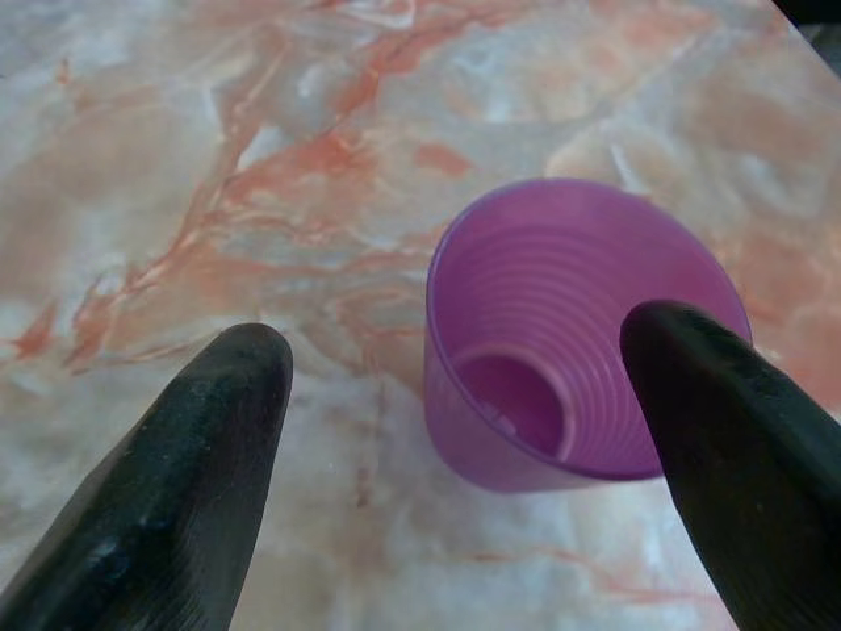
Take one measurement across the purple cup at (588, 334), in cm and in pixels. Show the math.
True size ≈ 7.4 cm
Edges: (588, 182), (588, 484)
Size in pixels = 484 - 182 = 302 px
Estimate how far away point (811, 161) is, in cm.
28.8
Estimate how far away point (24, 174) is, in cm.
22.1
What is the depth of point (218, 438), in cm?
6.6
